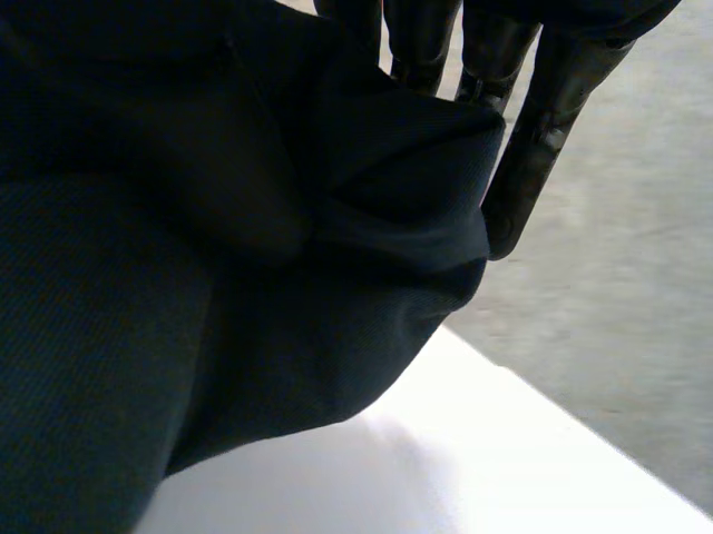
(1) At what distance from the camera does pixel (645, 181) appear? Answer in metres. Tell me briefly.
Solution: 0.606 m.
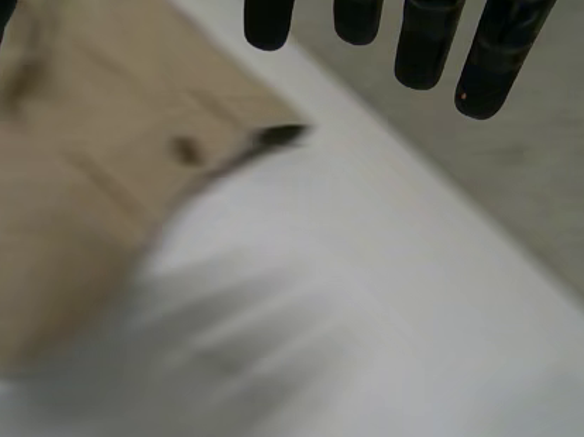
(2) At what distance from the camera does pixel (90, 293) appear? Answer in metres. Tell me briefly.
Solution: 0.235 m.
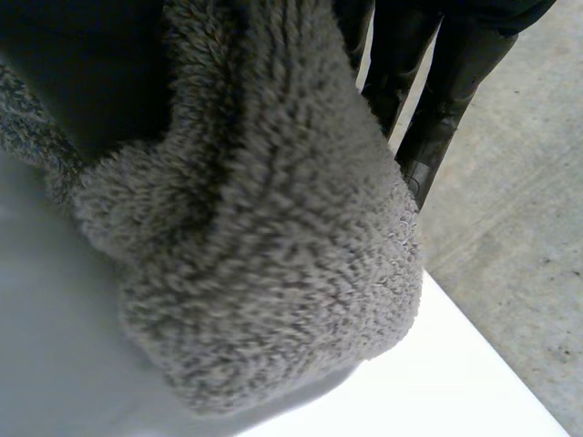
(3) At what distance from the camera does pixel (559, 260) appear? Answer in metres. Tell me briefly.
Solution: 0.545 m.
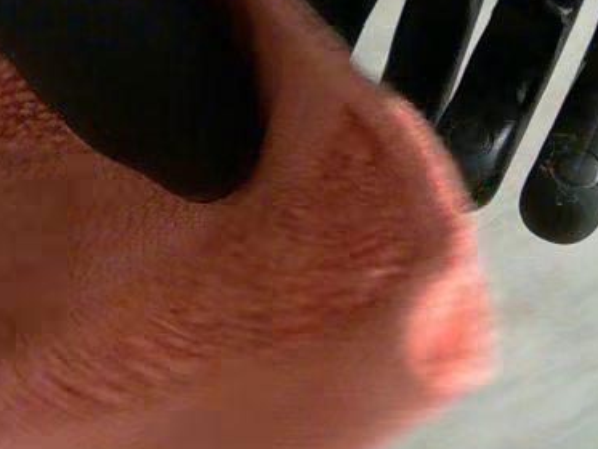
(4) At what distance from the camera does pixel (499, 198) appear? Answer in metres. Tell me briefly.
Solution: 0.543 m.
